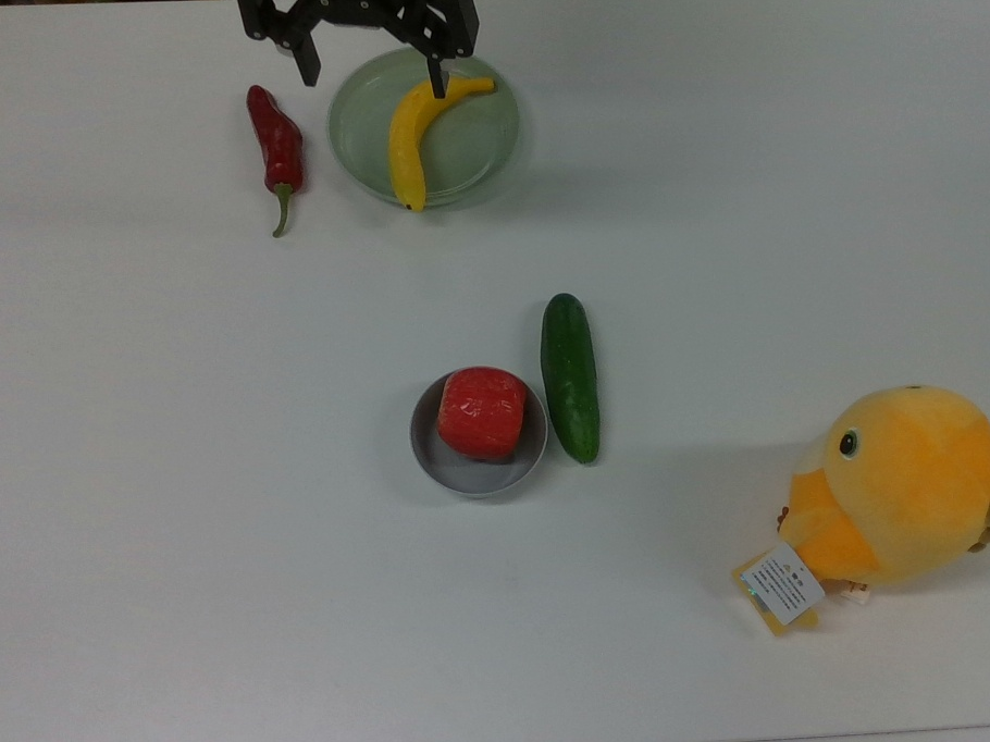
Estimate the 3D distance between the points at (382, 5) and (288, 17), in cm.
8.4
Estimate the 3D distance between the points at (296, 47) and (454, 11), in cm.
12.3
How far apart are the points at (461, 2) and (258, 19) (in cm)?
13.6
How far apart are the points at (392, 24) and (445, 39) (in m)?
0.038
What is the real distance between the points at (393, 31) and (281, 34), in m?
0.081
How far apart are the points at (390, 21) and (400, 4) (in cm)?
1.2
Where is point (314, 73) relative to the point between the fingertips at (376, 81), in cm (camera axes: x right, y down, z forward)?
-4.3, -0.5, -0.1
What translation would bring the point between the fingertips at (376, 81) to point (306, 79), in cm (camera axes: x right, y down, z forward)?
-4.8, 0.2, -0.8
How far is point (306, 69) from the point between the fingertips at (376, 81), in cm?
4.9
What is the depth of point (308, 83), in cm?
67.9
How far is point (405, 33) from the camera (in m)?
0.615
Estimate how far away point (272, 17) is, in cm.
64.2
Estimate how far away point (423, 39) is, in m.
0.625
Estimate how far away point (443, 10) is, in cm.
60.0
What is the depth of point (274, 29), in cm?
64.2
